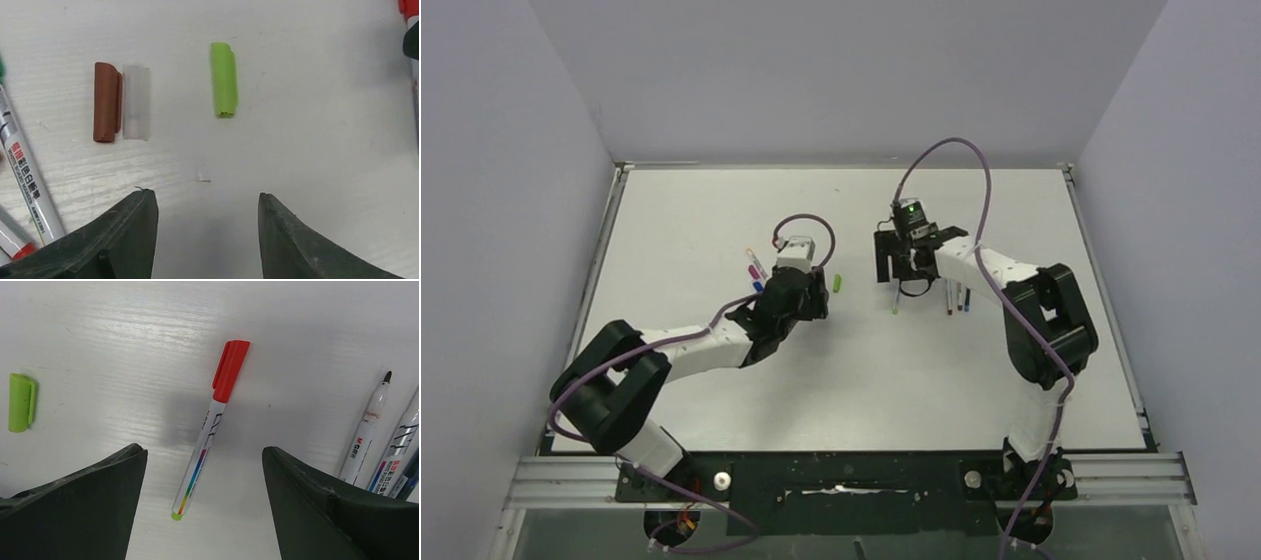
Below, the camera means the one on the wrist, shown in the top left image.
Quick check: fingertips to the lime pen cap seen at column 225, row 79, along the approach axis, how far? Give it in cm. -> 9.3 cm more.
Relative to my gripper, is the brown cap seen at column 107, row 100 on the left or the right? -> It's left for the brown cap seen at column 107, row 100.
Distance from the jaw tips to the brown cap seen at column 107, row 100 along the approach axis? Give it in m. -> 0.071 m more.
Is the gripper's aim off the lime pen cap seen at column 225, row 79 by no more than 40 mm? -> Yes.
